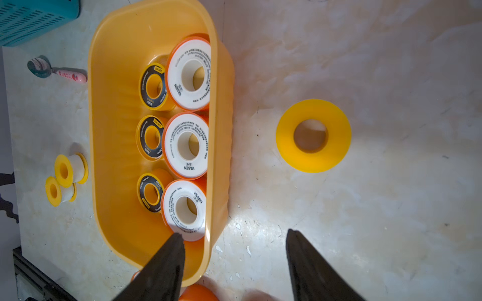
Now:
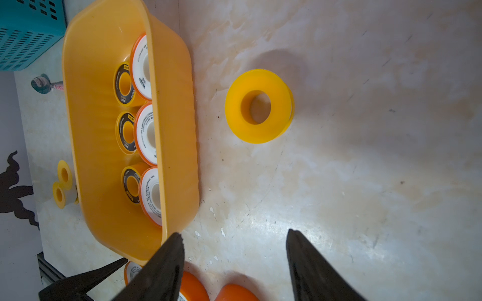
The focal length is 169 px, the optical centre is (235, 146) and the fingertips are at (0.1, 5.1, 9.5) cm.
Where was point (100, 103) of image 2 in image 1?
[123, 102]
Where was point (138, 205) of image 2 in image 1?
[157, 215]
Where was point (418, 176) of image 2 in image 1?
[463, 221]
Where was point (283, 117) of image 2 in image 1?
[339, 151]
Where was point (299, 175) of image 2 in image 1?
[341, 204]
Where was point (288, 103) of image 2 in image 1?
[349, 139]
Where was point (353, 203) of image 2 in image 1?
[395, 238]
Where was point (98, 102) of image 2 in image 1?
[122, 102]
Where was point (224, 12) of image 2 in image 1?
[277, 31]
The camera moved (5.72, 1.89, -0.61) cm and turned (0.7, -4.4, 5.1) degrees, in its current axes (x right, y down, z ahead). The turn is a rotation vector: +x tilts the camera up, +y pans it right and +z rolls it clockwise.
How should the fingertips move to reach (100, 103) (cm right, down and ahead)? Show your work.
Same point in image 1: (123, 102)
Lens distortion: small
With the camera's turn undone = (123, 102) rotated by (-0.7, 4.4, -5.1) degrees = (138, 115)
Disparity in x = 138 - 100 = 38 px
Pixels from centre = 138 - 235 = -97 px
Depth = (focal length · move right - pixels from centre · move ahead) / disparity = (169 · 5.72 - (-97) · (-0.61)) / 38 = (966.68 - 59.17) / 38 = 907.51 / 38 = 23.9 cm
Right of the camera ≈ -19.2 cm
Down from the camera ≈ -5.7 cm
Offset = (right, down, depth) - fingertips = (-19.2, -5.7, 23.9) - (0.1, 5.1, 9.5) = (-19.3, -10.8, 14.4) cm
Between the fingers? no
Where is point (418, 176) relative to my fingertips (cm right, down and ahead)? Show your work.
Same point in image 1: (463, 221)
Lens distortion: small
With the camera's turn undone = (463, 221) rotated by (-0.7, 4.4, -5.1) degrees = (512, 209)
Disparity in x = 512 - 418 = 94 px
Pixels from centre = 512 - 235 = 277 px
Depth = (focal length · move right - pixels from centre · move ahead) / disparity = (169 · 5.72 - 277 · (-0.61)) / 94 = (966.68 - (-168.97)) / 94 = 1135.65 / 94 = 12.1 cm
Right of the camera = (x - centre x) · depth / focal length = (418 - 235) · 12.1 / 169 = 13.1 cm
Down from the camera = (y - centre y) · depth / focal length = (176 - 146) · 12.1 / 169 = 2.1 cm
Offset = (right, down, depth) - fingertips = (13.1, 2.1, 12.1) - (0.1, 5.1, 9.5) = (13.0, -3.0, 2.6) cm
Between the fingers? no
